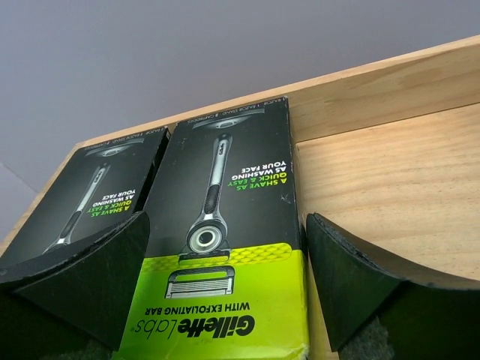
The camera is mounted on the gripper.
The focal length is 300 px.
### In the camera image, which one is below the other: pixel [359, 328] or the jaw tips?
Pixel [359, 328]

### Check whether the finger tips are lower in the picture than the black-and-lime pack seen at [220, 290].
No

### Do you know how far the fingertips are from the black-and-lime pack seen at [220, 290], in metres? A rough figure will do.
0.04m

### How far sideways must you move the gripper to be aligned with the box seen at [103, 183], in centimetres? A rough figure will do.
Left: 10cm

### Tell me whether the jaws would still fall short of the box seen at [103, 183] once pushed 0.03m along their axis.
Yes

